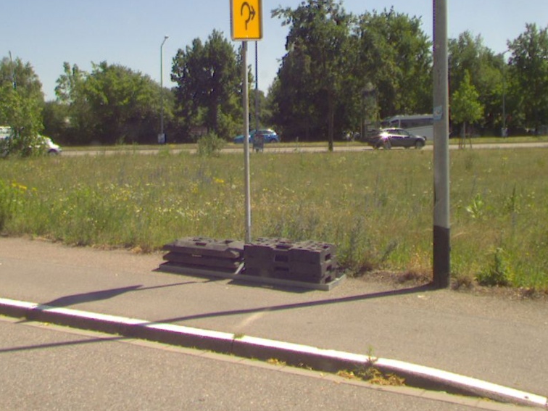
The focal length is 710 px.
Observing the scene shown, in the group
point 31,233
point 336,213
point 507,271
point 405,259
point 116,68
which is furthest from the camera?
point 116,68

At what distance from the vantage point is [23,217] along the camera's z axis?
9594 mm

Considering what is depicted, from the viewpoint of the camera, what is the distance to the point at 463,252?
24.4 ft

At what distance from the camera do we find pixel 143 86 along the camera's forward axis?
66.9m

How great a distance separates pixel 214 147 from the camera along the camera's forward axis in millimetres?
35678

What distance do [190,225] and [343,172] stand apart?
15567 mm

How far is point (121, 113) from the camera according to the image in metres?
72.0

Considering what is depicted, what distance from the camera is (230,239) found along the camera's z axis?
27.7ft

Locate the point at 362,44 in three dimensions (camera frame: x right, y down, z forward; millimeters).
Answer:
(5642, -10021, 46118)

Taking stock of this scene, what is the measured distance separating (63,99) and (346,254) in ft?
212

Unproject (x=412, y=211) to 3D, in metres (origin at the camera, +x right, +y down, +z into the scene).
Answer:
(2.27, 0.07, 12.17)

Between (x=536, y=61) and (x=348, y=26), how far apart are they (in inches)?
1731

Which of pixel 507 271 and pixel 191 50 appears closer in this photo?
pixel 507 271

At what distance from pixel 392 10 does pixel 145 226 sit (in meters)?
69.4

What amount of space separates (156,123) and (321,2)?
33.2m

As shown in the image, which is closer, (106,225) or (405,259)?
(405,259)

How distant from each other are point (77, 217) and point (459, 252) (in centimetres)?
494

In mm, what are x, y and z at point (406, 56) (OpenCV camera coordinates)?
(13245, -14514, 72517)

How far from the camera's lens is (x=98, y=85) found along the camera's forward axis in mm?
64767

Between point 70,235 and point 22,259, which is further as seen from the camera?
point 70,235

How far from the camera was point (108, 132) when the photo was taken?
235 feet

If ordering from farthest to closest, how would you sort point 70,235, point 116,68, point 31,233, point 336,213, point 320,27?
point 116,68
point 320,27
point 336,213
point 31,233
point 70,235

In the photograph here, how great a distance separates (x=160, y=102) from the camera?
73.3 m
